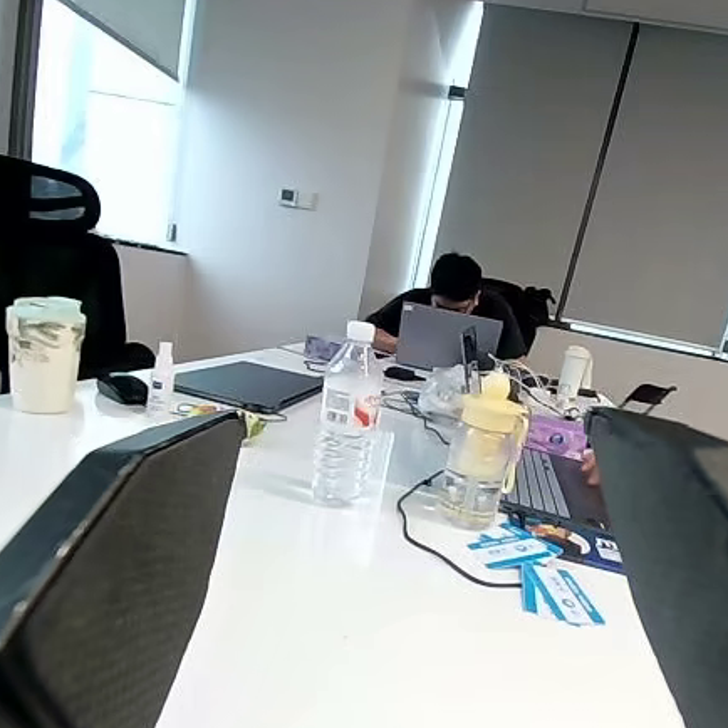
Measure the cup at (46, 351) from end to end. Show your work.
True size ≈ 15.3 cm
Edges: (46, 297), (46, 413)
Size in pixels = 413 - 297 = 116 px
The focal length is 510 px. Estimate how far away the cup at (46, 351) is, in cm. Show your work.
Depth = focal length * true size / size in pixels = 510 * 15.3 / 116 = 67.3 cm
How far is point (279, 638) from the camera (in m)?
0.388
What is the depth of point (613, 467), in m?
0.091
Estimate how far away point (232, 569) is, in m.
0.460
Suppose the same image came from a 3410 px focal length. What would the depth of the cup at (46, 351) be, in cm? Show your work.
Depth = focal length * true size / size in pixels = 3410 * 15.3 / 116 = 449.8 cm
